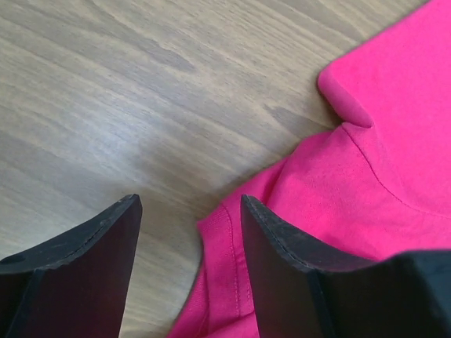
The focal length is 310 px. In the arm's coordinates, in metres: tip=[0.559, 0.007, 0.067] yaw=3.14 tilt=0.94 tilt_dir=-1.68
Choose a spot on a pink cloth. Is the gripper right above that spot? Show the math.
Pink cloth: at (365, 186)
Going straight down, the gripper lands at: (183, 196)
Offset right in the image ≈ 0.106 m
Offset up in the image ≈ 0.006 m
Image right, in the arm's axes = (cos(yaw), sin(yaw)) = (cos(3.14), sin(3.14)) = (-1.000, 0.002)
Image up, in the arm's axes = (-sin(yaw), cos(yaw)) = (-0.002, -1.000)
Move = offset right × image right + offset up × image up = 0.106 × (-1.000, 0.002) + 0.006 × (-0.002, -1.000) = (-0.106, -0.006) m
New position = tip + move = (0.559, 0.007) + (-0.106, -0.006) = (0.453, 0.001) m
Distance to move = √((-0.106)² + (-0.006)²) = 0.106 m
Lined up (within 0.02 m)? 0.106 ≥ 0.02, so no
